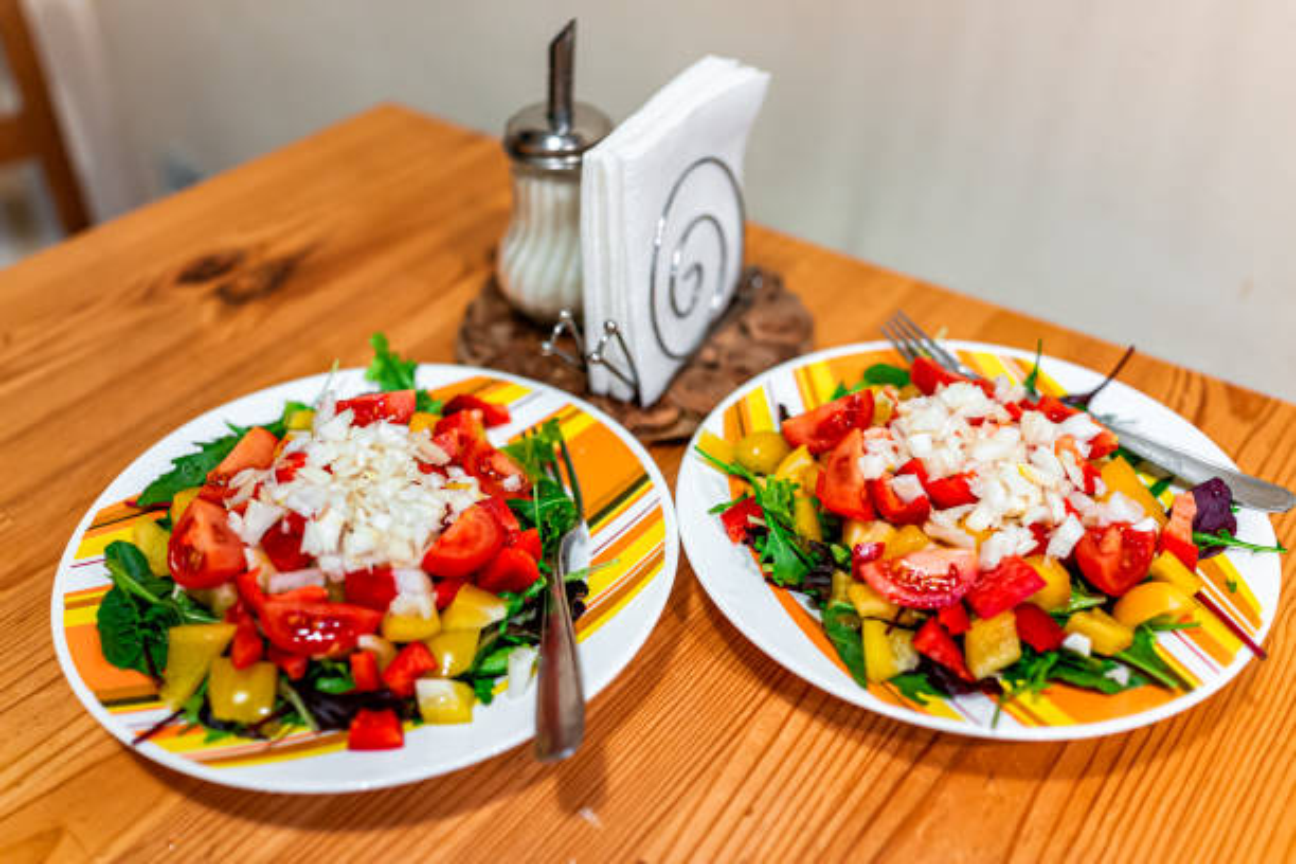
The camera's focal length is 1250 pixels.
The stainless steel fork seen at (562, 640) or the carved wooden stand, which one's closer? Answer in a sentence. The stainless steel fork is closer.
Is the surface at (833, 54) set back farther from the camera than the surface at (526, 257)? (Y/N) Y
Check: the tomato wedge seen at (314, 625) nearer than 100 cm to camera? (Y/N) Y
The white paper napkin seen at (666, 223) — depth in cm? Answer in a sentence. The camera is 62.5 cm from the white paper napkin seen at (666, 223).
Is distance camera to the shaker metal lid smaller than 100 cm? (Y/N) Y
